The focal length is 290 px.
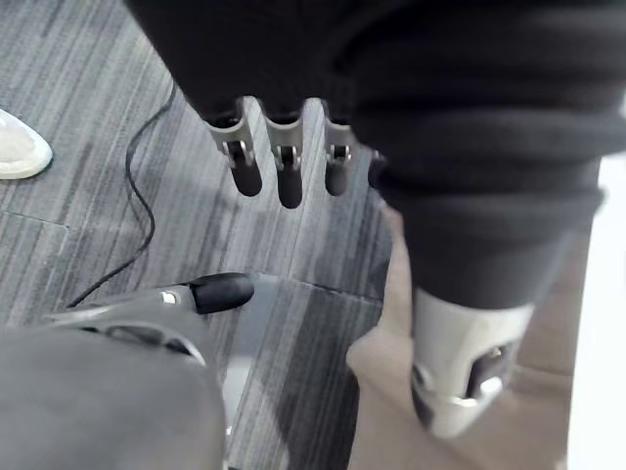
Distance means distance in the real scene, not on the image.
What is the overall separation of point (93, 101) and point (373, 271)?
64.4 cm

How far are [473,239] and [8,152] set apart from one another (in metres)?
0.745

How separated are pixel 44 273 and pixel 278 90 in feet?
2.086

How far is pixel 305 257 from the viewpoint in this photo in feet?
2.041

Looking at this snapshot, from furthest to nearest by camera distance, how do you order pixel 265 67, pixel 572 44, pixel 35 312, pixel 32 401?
pixel 35 312
pixel 32 401
pixel 265 67
pixel 572 44

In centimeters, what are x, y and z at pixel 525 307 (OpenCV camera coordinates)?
(4.3, 1.3, 6.3)

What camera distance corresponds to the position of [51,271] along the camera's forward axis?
50.5 cm

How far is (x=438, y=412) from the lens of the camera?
8.2 centimetres

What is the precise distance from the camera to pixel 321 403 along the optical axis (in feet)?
1.930

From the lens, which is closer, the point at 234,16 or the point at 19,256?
the point at 234,16

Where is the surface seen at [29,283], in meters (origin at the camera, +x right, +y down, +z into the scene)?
(-0.491, 0.066, 0.494)

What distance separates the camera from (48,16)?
1.815 ft

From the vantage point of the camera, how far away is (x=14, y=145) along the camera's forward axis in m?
0.509

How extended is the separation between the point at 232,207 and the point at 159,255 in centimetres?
15.8

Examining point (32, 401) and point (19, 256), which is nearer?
point (32, 401)

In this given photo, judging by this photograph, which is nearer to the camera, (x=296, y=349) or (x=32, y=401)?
(x=32, y=401)

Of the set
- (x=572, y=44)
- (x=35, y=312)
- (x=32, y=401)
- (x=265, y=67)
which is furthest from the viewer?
(x=35, y=312)

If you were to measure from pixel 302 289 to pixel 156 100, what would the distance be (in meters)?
0.476

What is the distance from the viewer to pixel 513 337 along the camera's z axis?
6.6 cm

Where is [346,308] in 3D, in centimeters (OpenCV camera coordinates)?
(5.4, 13.8, 63.1)

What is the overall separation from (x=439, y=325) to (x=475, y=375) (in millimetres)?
16

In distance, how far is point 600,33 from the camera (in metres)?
0.036

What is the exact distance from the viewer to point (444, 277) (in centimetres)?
6.4
